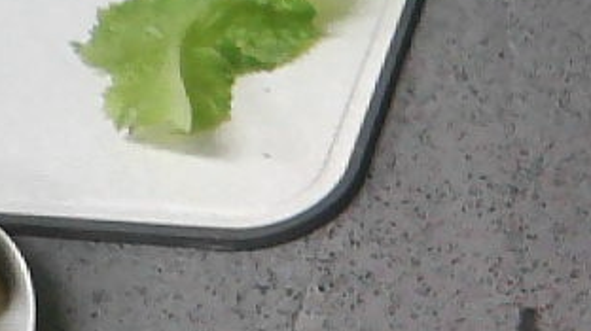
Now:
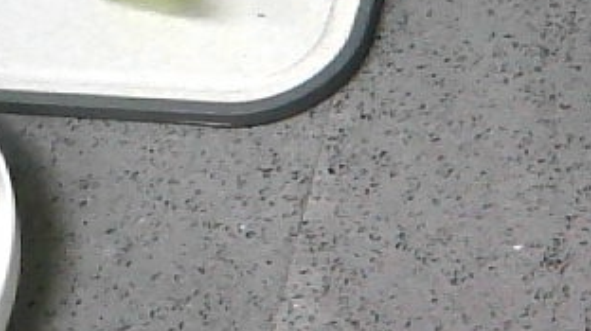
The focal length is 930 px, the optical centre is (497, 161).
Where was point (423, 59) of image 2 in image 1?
[407, 195]
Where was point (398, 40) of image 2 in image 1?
[387, 179]
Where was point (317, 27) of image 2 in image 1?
[316, 166]
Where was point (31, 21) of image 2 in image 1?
[60, 157]
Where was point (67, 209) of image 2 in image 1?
[79, 319]
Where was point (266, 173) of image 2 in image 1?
[262, 290]
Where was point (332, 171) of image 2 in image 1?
[322, 289]
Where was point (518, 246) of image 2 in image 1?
out of view
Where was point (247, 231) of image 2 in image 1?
out of view
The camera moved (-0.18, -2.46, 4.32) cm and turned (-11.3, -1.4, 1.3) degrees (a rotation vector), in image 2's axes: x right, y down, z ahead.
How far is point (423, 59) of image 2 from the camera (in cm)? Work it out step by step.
Same point in image 1: (407, 195)
Lens distortion: small
With the camera's turn undone = (407, 195) rotated by (11.3, 1.4, -1.3) degrees = (428, 12)
Shift in y = 12 − 59 = -47 px
Pixels from centre = 12 − 161 = -149 px
Depth = (focal length × move down − pixels from centre × move ahead) / shift = (930 × (-2.46) − (-149) × 4.32) / (-47) = (-2287.8 − (-643.68)) / (-47) = -1644.12 / (-47) = 35.0 cm
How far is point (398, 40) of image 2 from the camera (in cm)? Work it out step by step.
Same point in image 1: (387, 179)
Lens distortion: small
With the camera's turn undone = (387, 179) rotated by (11.3, 1.4, -1.3) degrees = (407, -4)
Shift in y = -4 − 40 = -44 px
Pixels from centre = -4 − 161 = -165 px
Depth = (focal length × move down − pixels from centre × move ahead) / shift = (930 × (-2.46) − (-165) × 4.32) / (-44) = (-2287.8 − (-712.8)) / (-44) = -1575 / (-44) = 35.8 cm
